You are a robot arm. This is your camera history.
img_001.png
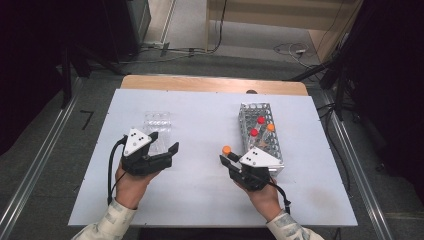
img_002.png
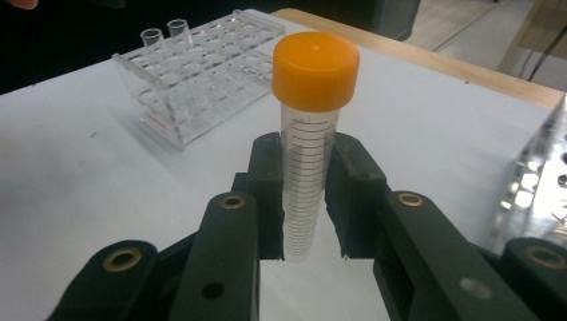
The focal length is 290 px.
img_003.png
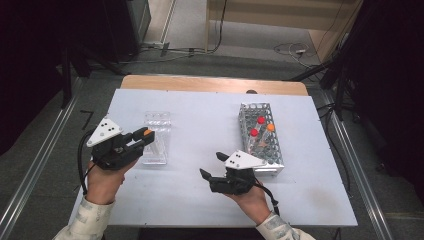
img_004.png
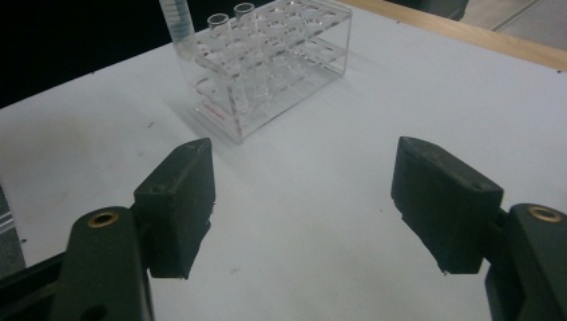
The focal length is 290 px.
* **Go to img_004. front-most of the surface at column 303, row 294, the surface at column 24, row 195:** The surface at column 303, row 294.
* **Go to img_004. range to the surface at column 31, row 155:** 10.8 inches.
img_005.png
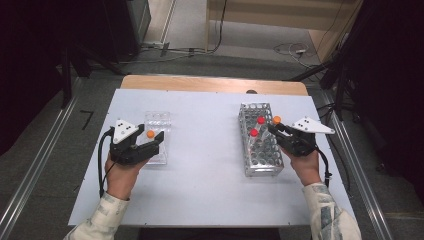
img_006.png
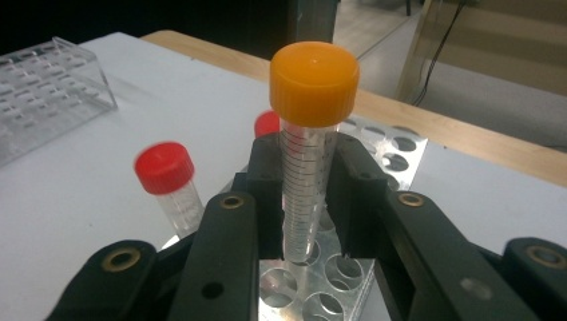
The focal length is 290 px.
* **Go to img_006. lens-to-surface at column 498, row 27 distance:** 43.1 inches.
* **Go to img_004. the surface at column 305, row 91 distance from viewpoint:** 12.2 inches.
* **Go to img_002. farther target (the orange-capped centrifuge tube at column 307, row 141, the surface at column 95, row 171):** The surface at column 95, row 171.
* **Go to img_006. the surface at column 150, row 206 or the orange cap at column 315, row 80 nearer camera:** The orange cap at column 315, row 80.
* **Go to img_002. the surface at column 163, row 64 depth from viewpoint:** 10.1 inches.
